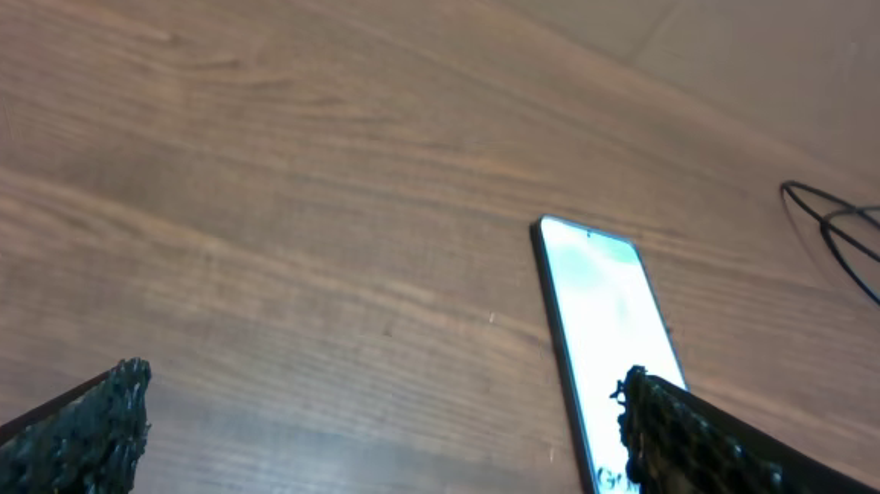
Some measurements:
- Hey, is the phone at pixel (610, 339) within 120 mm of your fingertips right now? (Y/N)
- N
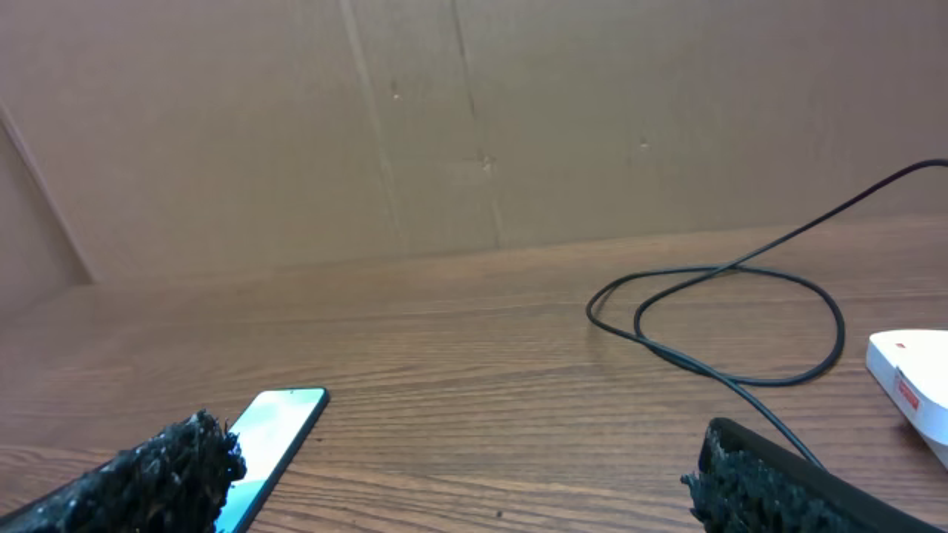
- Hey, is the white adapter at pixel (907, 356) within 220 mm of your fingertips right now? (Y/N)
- N
